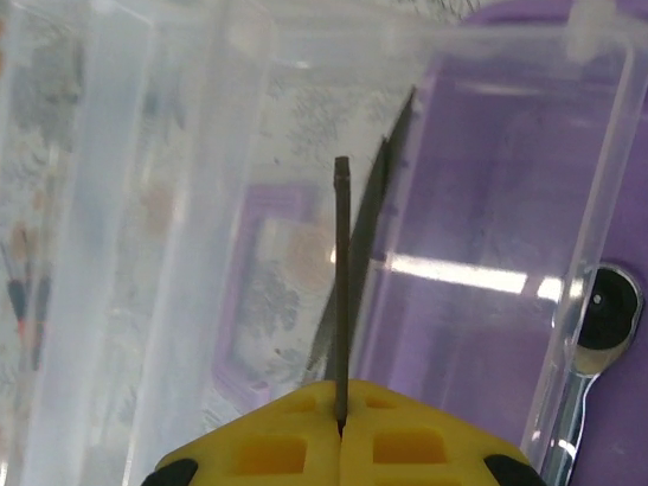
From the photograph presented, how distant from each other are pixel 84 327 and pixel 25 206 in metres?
0.36

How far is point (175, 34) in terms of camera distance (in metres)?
0.15

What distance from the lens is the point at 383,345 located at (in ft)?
0.47

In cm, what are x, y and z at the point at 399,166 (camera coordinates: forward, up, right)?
(13.9, 2.3, 2.3)

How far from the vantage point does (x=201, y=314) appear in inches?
11.85

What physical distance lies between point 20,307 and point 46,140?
16.3 cm

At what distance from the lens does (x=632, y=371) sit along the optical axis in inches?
6.46

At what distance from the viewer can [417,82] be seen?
13.6 cm

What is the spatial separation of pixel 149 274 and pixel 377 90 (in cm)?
20.9

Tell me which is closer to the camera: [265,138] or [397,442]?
[397,442]

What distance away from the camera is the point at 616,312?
15.6 centimetres

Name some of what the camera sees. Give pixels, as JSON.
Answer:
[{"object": "thin dark shaft", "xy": [340, 288]}]

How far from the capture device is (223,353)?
0.949ft

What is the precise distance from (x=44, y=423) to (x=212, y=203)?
16.2cm

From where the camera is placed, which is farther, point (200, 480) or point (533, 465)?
point (533, 465)

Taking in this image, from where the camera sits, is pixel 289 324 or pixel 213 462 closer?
pixel 213 462

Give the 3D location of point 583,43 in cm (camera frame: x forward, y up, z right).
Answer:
(9.5, 4.3, 5.5)

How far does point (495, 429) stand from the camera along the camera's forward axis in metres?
0.19
